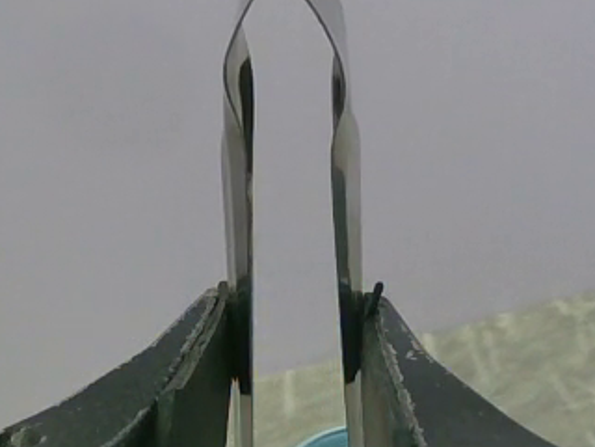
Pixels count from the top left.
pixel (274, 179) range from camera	61.0 centimeters
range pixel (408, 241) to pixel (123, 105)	29.4 centimeters
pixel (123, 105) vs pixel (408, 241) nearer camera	pixel (123, 105)
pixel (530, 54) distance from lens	62.3 centimeters
